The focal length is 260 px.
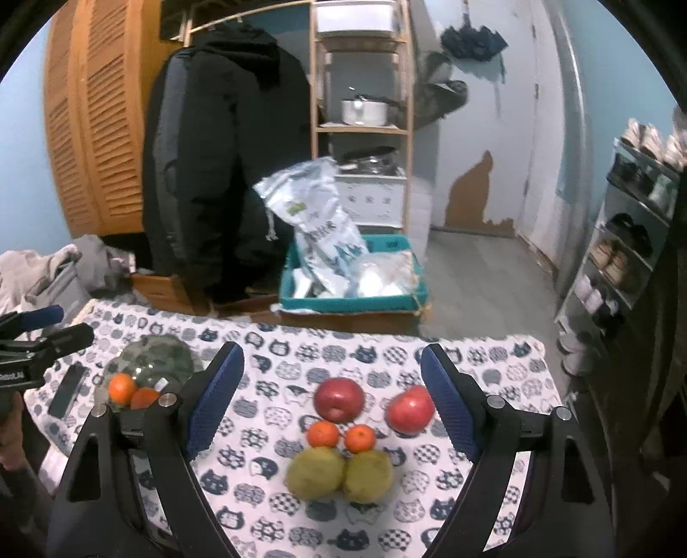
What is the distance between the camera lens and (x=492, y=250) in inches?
56.53

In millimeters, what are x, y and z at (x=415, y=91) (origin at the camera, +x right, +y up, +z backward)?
(258, 577, -642)

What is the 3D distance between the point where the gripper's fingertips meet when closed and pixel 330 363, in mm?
318

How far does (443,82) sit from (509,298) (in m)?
0.995

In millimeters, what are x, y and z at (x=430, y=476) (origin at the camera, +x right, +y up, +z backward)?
(134, -271, -269)

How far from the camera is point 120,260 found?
838 mm

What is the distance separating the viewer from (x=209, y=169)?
0.560 m

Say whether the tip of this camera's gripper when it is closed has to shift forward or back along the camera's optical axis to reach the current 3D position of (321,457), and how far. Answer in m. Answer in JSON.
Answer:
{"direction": "forward", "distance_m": 0.129}

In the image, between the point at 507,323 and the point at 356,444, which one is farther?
the point at 507,323

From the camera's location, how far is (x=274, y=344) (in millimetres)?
455

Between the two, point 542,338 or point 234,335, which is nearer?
point 234,335

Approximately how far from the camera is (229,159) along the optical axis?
57.7 centimetres

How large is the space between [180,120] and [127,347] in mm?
553

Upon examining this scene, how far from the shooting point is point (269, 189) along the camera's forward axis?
566mm

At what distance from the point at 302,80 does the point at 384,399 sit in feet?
3.259

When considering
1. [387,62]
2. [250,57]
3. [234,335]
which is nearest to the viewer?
[234,335]

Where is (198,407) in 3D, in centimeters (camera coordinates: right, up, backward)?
(-4.2, -4.1, -6.9)

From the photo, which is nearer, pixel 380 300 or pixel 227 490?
pixel 227 490

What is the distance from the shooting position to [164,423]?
5.9cm

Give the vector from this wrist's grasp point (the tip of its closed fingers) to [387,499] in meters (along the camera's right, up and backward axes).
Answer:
(0.070, -0.249, -0.117)

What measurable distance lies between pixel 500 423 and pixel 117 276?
3.823 ft

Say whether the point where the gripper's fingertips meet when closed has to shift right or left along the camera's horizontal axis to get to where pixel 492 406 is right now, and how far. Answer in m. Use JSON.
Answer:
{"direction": "right", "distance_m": 0.051}

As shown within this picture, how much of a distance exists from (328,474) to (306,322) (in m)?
0.411

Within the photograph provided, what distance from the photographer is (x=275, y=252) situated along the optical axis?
72.3 centimetres

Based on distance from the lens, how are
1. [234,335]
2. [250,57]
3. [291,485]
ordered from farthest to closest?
1. [250,57]
2. [234,335]
3. [291,485]

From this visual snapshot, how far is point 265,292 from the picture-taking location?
0.976m

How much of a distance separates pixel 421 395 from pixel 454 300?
90.1 centimetres
